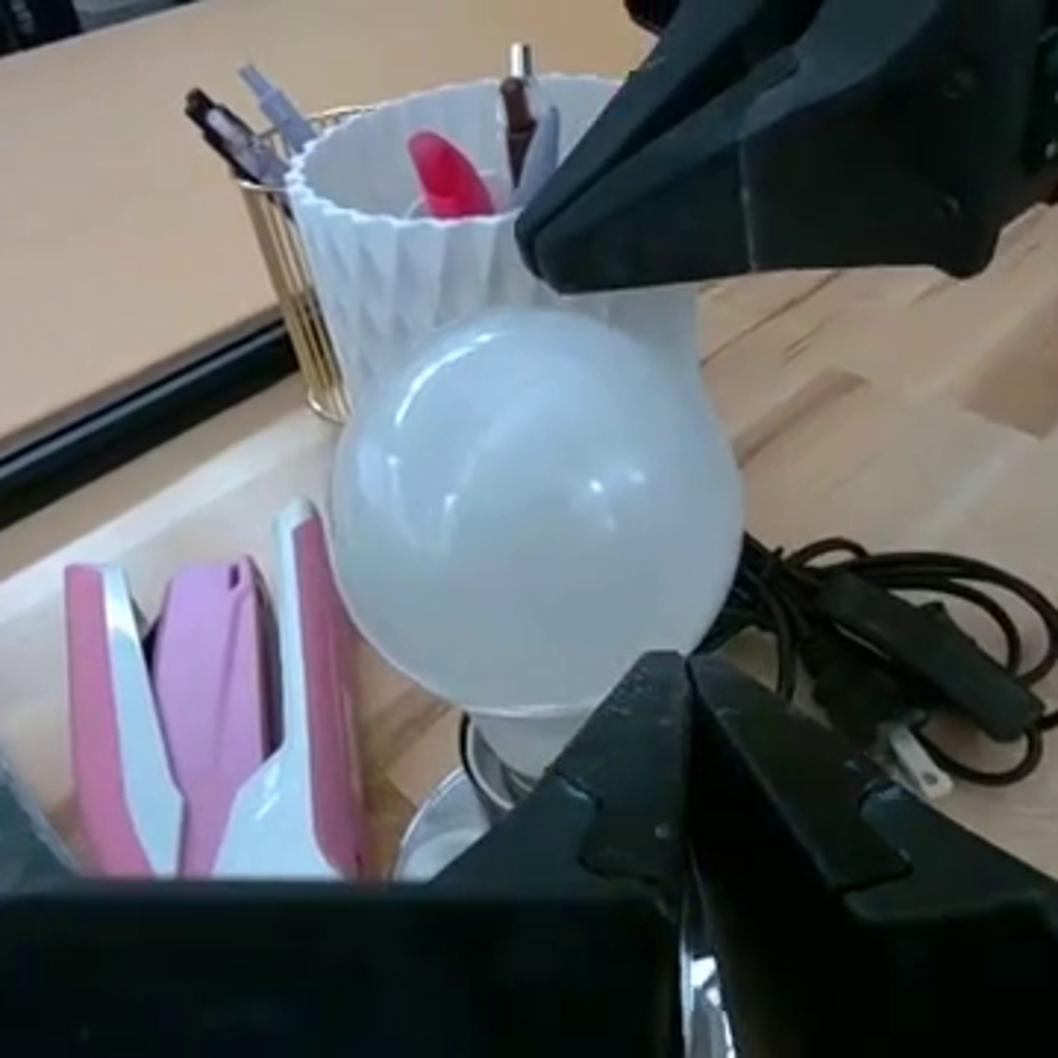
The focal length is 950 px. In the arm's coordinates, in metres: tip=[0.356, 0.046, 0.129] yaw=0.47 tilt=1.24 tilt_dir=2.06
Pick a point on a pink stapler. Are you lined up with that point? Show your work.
Pink stapler: pixel (224, 721)
Going straight down, the gripper lands: below the image
Gap right in the image ~ -0.104 m
Gap up in the image ~ 0.084 m
Image right, in the arm's axes = (cos(yaw), sin(yaw)) = (cos(0.47), sin(0.47)) = (0.892, 0.453)
Image up, in the arm's axes = (-sin(yaw), cos(yaw)) = (-0.453, 0.892)
Move = gap right * image right + gap up * image up = -0.104 * (0.892, 0.453) + 0.084 * (-0.453, 0.892) = (-0.131, 0.028) m
New position = tip + move = (0.356, 0.046) + (-0.131, 0.028) = (0.225, 0.074) m
Distance to move = sqrt((-0.131)**2 + 0.028**2) = 0.134 m
Lined up (within 0.02 m)? 0.134 >= 0.02, so no
